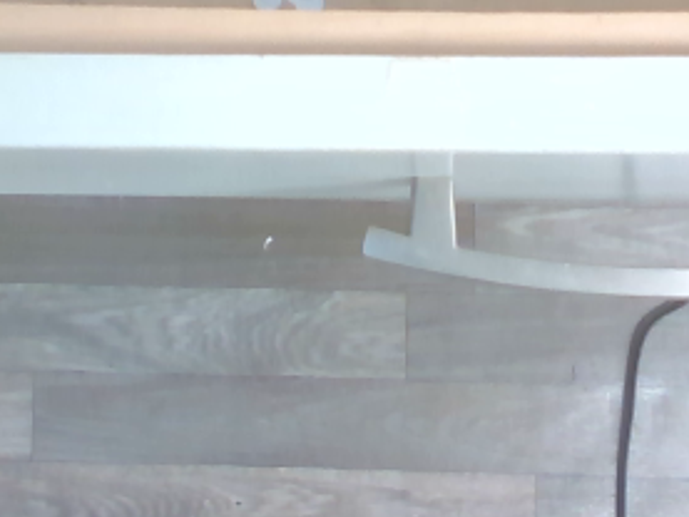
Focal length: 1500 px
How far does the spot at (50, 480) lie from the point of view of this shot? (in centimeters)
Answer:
113.4cm
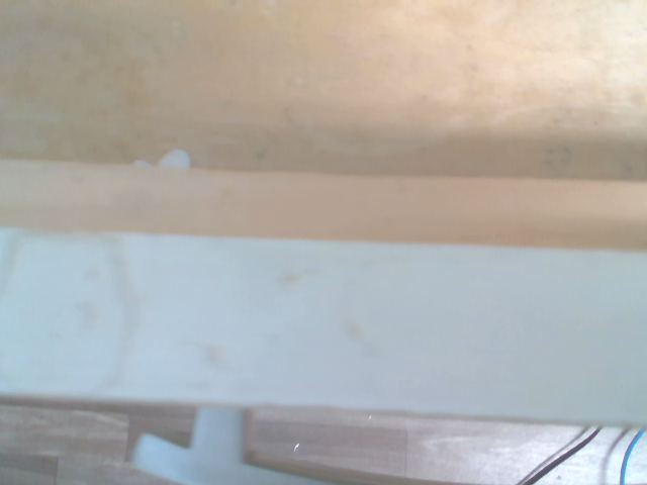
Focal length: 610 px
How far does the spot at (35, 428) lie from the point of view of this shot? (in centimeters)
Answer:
90.1cm
